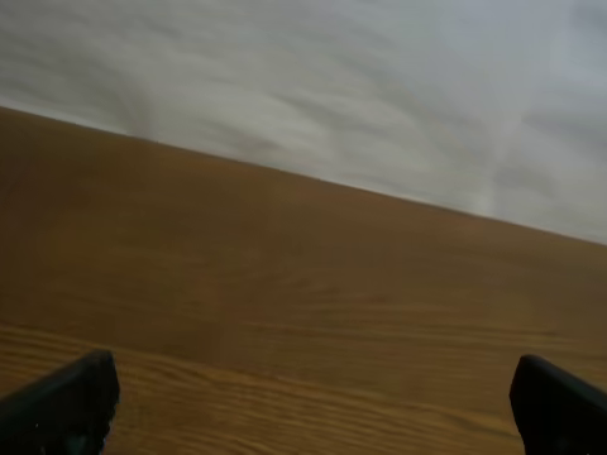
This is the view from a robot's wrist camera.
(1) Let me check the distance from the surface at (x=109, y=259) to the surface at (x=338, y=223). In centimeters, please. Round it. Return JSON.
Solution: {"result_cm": 28}
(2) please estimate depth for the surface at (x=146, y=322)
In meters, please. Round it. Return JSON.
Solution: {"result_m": 0.33}
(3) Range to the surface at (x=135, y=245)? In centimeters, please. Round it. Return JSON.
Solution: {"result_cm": 41}
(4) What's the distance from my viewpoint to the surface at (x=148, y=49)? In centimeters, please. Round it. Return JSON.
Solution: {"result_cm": 57}
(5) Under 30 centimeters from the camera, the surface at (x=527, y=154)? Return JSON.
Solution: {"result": false}
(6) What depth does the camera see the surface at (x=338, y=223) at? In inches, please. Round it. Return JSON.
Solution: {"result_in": 21}
